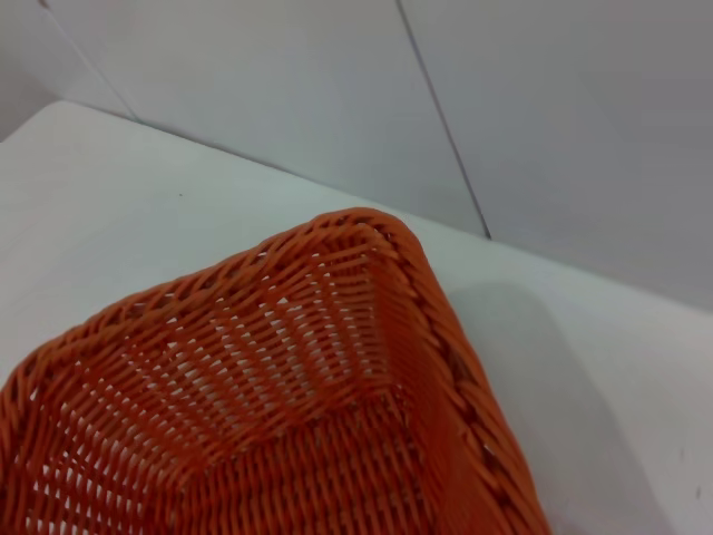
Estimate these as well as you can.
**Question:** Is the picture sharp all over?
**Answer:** No, parts of it are blurry.

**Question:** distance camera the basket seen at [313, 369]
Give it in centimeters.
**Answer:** 34.1 cm

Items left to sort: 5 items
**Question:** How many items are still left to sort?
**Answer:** 5 items

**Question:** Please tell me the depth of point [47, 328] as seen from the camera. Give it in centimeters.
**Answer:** 52.5 cm

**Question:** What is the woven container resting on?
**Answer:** It is resting on a white surface.

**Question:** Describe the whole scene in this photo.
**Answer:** An orange-red woven basket with a braided rim sits on a white surface, partly cut off by the bottom of the photo. Behind it is a pale grey, panelled wall with thin dark seams. The part of the basket that can be seen looks empty.

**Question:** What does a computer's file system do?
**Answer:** It organises how files are stored on a drive and keeps track of where to find them.

